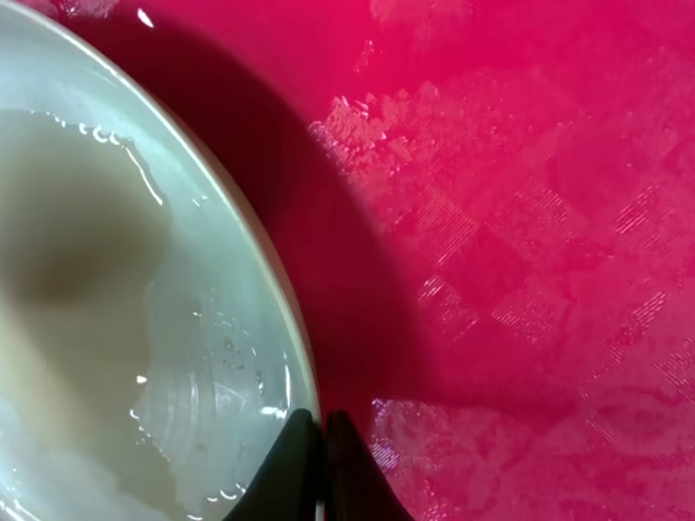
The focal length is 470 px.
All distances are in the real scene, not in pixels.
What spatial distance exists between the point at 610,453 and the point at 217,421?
8.7 cm

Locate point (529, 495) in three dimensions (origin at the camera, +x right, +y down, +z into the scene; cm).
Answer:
(3.9, 5.0, 10.2)

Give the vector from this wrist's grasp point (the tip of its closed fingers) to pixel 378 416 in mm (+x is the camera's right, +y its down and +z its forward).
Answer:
(13, 1, 13)

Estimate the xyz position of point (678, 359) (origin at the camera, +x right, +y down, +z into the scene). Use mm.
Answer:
(58, 17, 85)

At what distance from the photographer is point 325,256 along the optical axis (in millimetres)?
101

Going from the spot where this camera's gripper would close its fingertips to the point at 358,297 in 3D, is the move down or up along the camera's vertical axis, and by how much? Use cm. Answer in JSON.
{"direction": "up", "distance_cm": 2.7}

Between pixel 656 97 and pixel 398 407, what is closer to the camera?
pixel 656 97

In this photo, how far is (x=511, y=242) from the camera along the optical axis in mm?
89

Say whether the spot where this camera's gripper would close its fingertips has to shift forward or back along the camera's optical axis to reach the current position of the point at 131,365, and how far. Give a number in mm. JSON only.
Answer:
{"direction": "forward", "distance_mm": 27}

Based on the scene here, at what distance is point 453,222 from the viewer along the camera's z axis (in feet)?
0.297

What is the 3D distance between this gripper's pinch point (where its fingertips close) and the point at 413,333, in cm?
2.8

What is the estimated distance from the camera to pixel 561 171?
0.083 m

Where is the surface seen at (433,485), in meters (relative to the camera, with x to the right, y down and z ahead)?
(0.020, 0.051, 0.108)

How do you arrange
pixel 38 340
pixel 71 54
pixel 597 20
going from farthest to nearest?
pixel 38 340 > pixel 71 54 > pixel 597 20

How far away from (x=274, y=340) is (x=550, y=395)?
0.190ft

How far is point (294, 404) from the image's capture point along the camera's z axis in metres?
0.106

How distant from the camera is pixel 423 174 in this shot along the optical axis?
90 millimetres

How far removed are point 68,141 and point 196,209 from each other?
36 mm

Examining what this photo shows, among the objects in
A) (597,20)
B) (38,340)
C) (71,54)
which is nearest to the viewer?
(597,20)

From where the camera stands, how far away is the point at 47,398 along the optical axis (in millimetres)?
138

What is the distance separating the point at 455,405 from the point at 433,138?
56 millimetres

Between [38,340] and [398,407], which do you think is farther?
[38,340]

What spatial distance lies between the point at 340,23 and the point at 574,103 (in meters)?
0.043

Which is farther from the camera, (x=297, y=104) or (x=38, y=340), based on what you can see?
(x=38, y=340)

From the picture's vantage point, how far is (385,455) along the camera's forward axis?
11.0cm

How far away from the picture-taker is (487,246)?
0.090 meters
